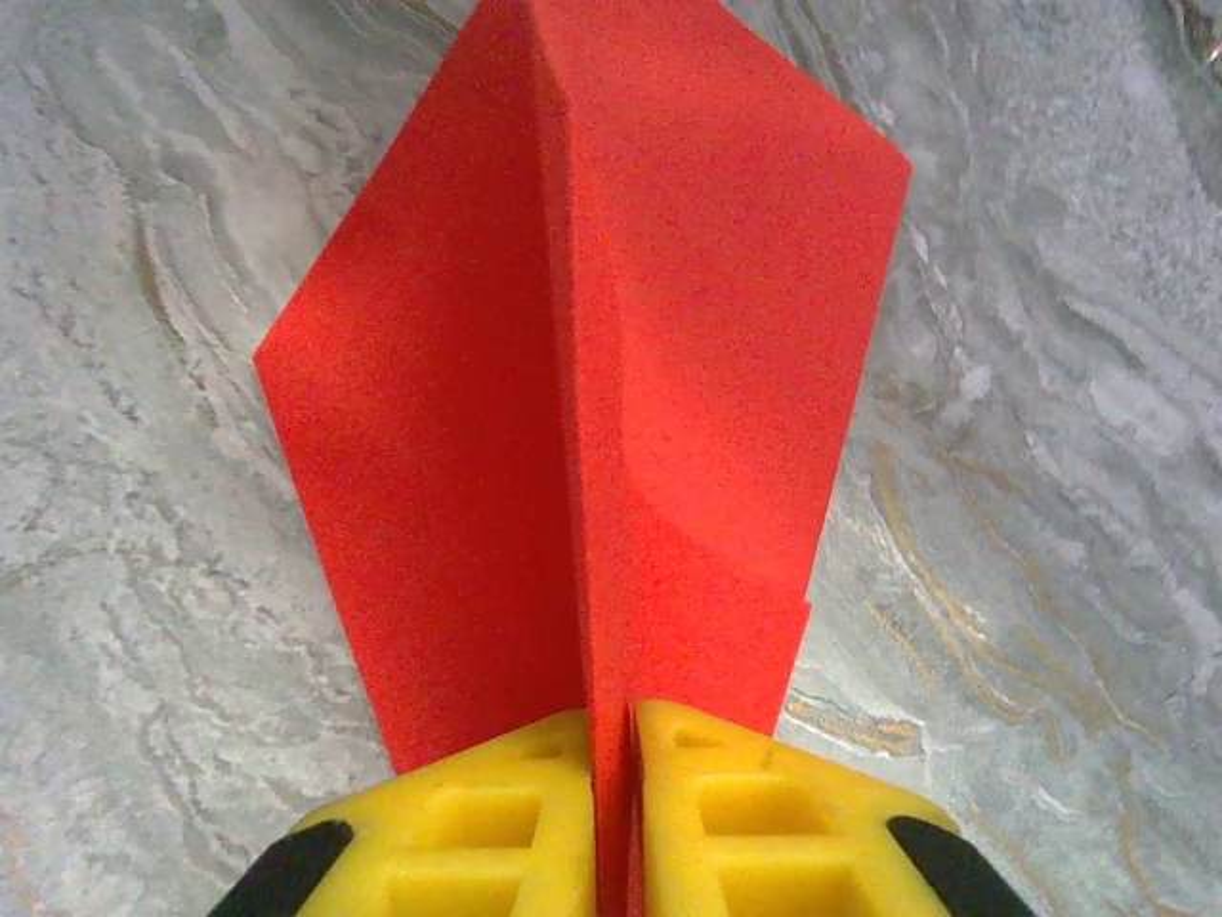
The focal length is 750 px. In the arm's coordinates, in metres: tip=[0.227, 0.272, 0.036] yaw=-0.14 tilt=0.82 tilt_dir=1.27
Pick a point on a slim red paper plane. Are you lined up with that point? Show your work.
Slim red paper plane: pixel (562, 367)
Going straight down, the gripper lands at: (598, 743)
Error right in the picture ≈ -0.007 m
Error up in the picture ≈ 0.057 m
Picture right, in the arm's axes = (cos(yaw), sin(yaw)) = (cos(-0.14), sin(-0.14)) = (0.990, -0.140)
Picture up, in the arm's axes = (-sin(yaw), cos(yaw)) = (0.140, 0.990)
Move = error right × picture right + error up × picture up = -0.007 × (0.990, -0.140) + 0.057 × (0.140, 0.990) = (0.001, 0.057) m
Target = tip + move = (0.227, 0.272) + (0.001, 0.057) = (0.228, 0.329) m
Length of the move = √(0.001² + 0.057²) = 0.057 m
Lined up (within 0.02 m)? 0.057 ≥ 0.02, so no
